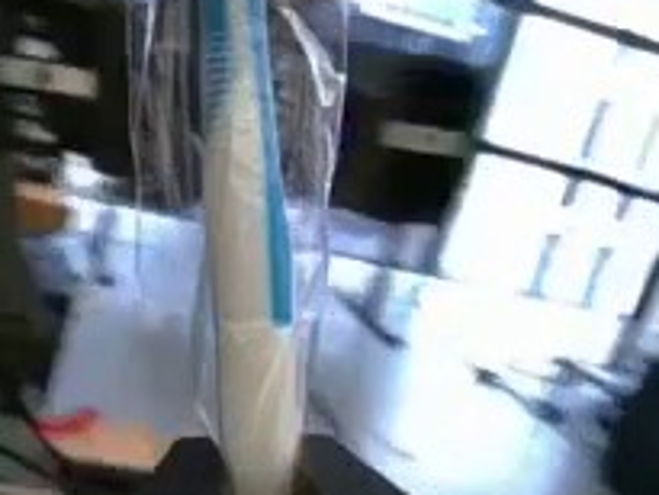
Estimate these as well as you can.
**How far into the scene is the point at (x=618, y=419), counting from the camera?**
11.9 feet

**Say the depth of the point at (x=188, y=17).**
0.4 feet

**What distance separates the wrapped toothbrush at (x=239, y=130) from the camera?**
0.4 feet

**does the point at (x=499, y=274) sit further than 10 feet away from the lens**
yes

